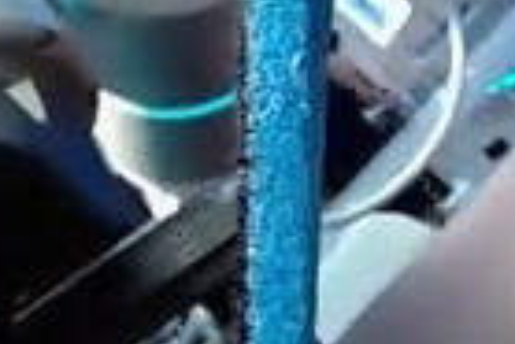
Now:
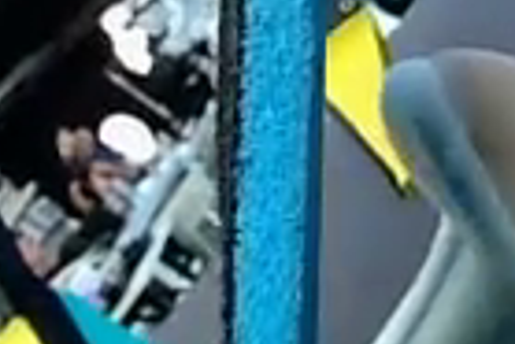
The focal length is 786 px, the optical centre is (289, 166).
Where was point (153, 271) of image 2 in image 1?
out of view
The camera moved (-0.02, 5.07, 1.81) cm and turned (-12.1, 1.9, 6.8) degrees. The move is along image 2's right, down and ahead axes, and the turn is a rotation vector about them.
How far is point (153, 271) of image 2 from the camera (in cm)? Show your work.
In image 1: out of view, so can't triangulate
Depth by eye ≈ 216.0 cm
